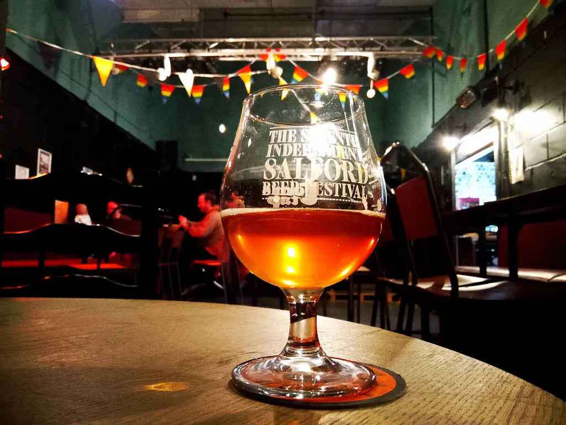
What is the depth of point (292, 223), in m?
0.205
